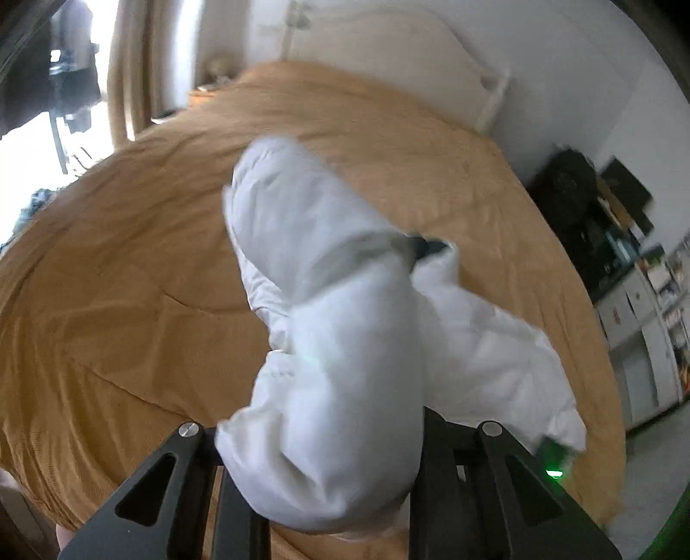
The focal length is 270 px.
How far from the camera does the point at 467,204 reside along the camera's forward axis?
0.65 meters

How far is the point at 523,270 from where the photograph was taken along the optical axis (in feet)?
1.72

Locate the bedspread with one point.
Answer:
(108, 280)

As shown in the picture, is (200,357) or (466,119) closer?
(200,357)

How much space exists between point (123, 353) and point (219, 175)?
38.9 centimetres

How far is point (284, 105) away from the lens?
83.2cm

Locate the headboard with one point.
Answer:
(388, 47)

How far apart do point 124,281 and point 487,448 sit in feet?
1.38

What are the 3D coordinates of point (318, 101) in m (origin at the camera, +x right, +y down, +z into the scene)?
(-0.094, -0.800, 0.942)

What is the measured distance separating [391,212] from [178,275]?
411 mm

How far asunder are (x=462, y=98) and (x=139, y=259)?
1864mm

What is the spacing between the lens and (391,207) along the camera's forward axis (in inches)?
21.13

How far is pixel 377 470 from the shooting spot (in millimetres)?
56

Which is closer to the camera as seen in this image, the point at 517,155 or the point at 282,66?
the point at 282,66

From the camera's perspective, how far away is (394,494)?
56 millimetres

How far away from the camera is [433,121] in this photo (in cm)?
121.4

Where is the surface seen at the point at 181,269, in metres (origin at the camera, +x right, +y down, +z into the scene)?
(-0.223, -0.023, 0.324)

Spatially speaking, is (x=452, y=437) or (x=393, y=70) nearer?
(x=452, y=437)

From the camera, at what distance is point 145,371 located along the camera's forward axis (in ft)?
0.74
